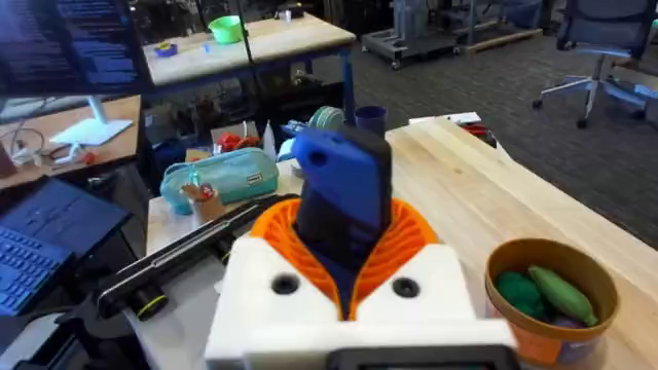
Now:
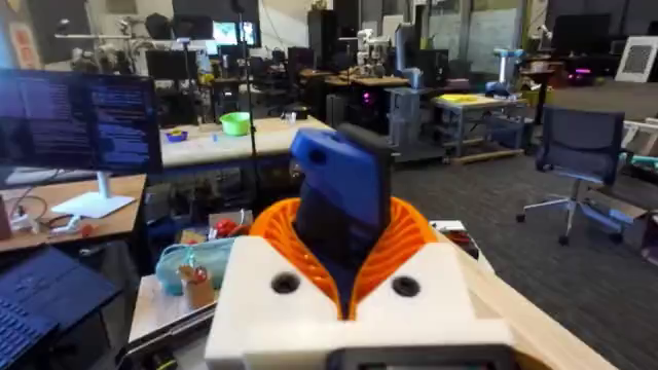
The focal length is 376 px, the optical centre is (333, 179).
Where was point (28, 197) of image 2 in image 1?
[23, 130]
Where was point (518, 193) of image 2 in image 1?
[535, 78]
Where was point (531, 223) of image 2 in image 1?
[548, 108]
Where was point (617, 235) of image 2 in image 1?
[640, 113]
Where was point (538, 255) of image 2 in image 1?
[555, 141]
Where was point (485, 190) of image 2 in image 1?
[500, 78]
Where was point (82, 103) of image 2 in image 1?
[50, 18]
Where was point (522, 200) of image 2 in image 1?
[539, 85]
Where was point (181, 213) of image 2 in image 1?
[186, 133]
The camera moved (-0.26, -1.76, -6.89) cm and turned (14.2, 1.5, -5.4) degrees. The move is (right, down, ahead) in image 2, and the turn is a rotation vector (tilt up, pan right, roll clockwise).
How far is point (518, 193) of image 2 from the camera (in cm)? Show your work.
Match in image 1: (535, 78)
Lens distortion: small
Corrected for the turn = (535, 78) rotated by (-14.2, -1.5, 5.4) degrees = (521, 192)
Parallax in x = 521 − 518 = 3 px, too small to triangulate
Estimated depth ≈ 346.9 cm
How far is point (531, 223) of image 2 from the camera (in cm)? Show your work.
Match in image 1: (548, 108)
Lens distortion: small
Corrected for the turn = (548, 108) rotated by (-14.2, -1.5, 5.4) degrees = (534, 222)
Parallax in x = 534 − 531 = 3 px, too small to triangulate
Estimated depth ≈ 292.2 cm
